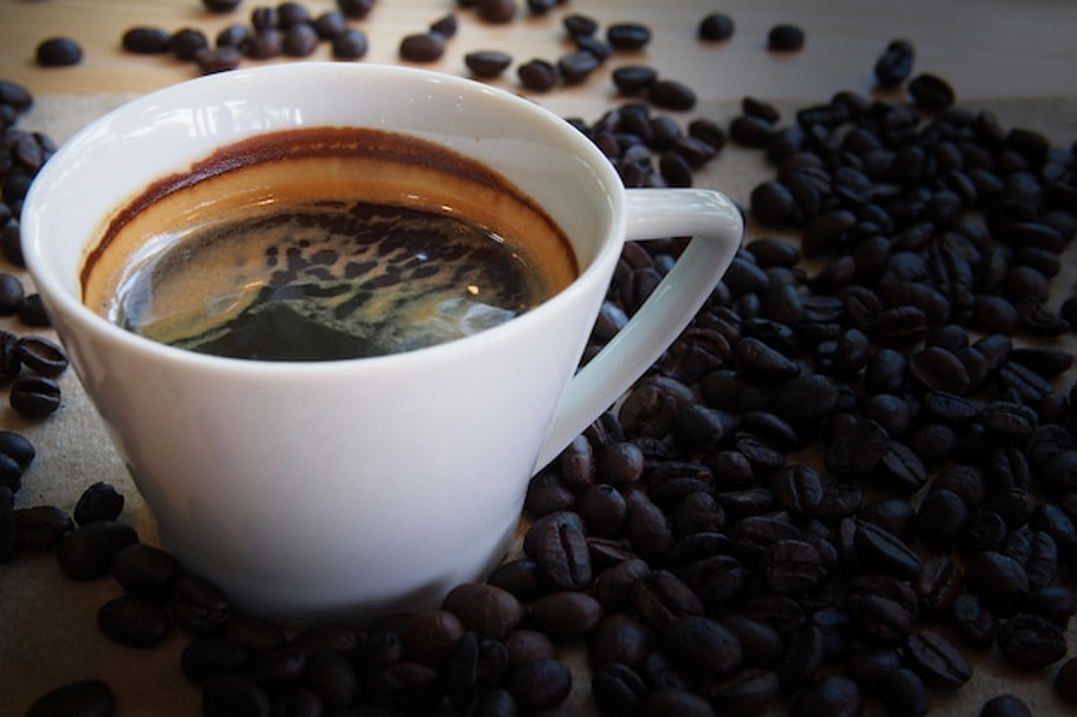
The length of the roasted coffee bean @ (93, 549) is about 1.2 centimetres.
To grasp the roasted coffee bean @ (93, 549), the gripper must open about 0.8 centimetres.
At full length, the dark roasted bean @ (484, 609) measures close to 1.1 centimetres.
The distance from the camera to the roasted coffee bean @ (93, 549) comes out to 27.3 centimetres.
